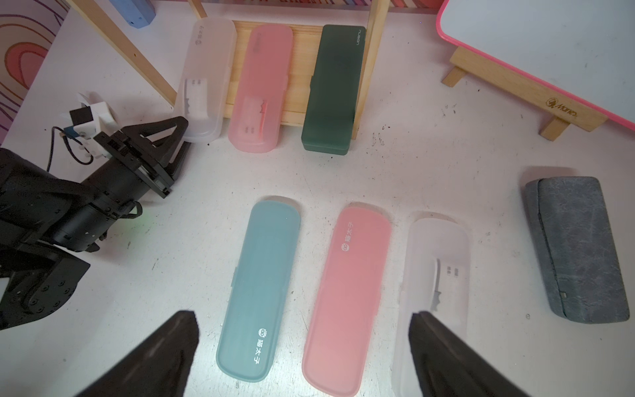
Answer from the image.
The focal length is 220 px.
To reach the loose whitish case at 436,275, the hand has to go right.
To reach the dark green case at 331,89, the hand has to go right.
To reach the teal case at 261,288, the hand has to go left.
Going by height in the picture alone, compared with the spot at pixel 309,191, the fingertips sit lower.
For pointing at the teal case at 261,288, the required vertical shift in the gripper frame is down.
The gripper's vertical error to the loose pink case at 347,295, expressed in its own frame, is 0.146 metres down.
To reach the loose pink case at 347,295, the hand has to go right.
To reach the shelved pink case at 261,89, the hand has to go left.
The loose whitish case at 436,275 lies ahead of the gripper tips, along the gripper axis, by 0.155 metres.
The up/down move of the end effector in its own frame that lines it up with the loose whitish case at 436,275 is 0.125 metres down.
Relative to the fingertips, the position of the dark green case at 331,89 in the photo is higher.
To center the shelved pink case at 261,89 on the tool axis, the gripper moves 0.075 metres left and 0.074 metres up.
